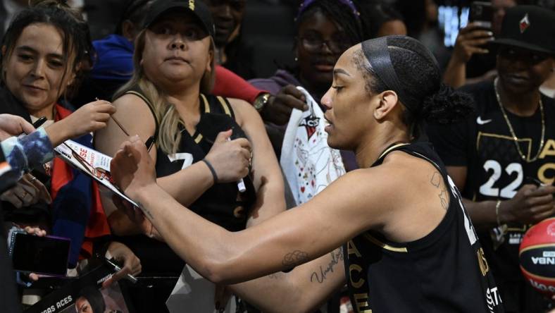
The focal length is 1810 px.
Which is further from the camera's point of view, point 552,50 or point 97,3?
point 97,3

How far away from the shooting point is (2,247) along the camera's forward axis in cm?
450

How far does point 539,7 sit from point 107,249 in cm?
391

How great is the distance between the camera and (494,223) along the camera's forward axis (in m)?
9.12

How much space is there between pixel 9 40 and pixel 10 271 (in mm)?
2880

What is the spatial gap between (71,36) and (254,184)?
965 millimetres

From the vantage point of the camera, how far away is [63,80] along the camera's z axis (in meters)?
7.35

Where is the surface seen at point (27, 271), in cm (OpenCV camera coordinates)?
(-87, 40, 634)

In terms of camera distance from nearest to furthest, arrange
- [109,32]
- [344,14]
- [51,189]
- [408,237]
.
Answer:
[408,237] < [51,189] < [344,14] < [109,32]

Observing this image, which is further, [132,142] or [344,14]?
[344,14]

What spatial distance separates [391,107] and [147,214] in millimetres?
933

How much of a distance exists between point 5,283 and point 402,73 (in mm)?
2021

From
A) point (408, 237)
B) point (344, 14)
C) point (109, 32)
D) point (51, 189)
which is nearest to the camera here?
point (408, 237)

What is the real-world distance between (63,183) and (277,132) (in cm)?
191

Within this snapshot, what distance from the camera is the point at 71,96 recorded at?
7855mm

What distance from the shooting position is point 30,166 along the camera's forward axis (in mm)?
5340

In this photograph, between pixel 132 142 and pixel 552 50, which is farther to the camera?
pixel 552 50

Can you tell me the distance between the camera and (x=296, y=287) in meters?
6.67

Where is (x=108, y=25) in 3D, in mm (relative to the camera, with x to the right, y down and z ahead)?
(-1211, -939, 12953)

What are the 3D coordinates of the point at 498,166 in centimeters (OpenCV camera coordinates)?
(114, 5, 934)

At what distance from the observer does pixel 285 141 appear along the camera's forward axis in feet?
27.3

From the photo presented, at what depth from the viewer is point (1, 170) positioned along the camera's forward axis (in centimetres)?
435

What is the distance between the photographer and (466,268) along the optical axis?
584cm
